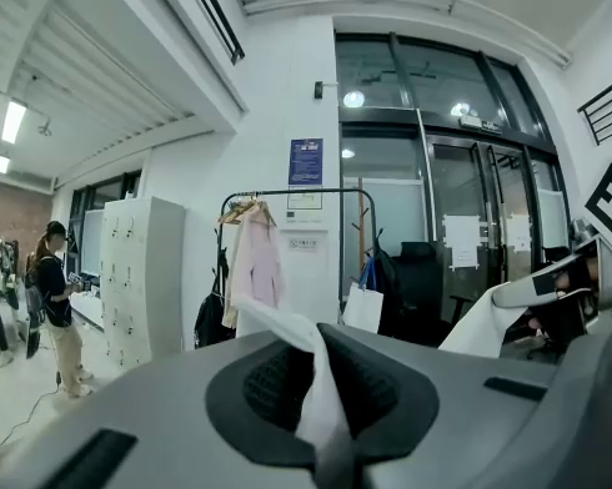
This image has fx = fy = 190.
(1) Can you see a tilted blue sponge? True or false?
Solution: false
(2) which of the pale pink garment and point [214, 127] does the camera see from farther away
Solution: point [214, 127]
(3) Please tell me the depth of point [279, 82] as seen from the camera.
Solution: approx. 1.68 m
